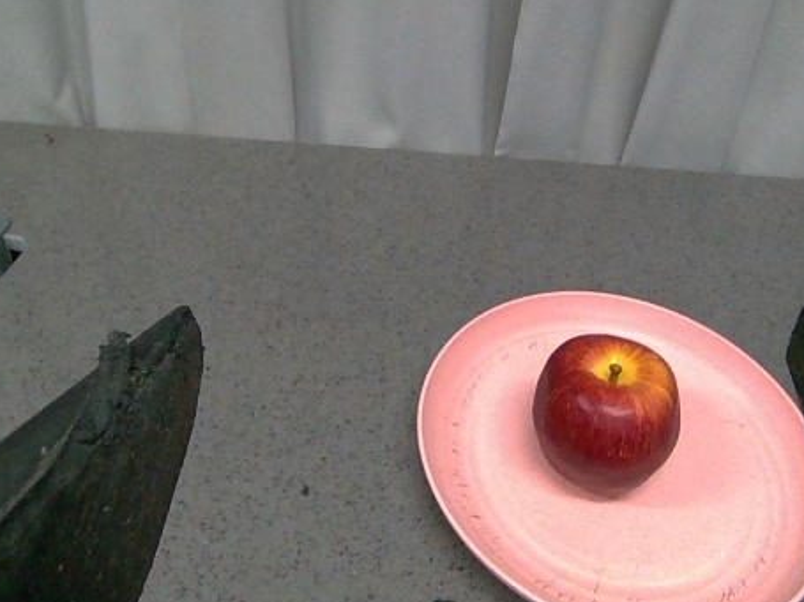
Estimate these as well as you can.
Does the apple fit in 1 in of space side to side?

No

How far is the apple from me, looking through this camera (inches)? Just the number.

13.9

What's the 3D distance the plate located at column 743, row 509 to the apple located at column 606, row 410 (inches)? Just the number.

4.3

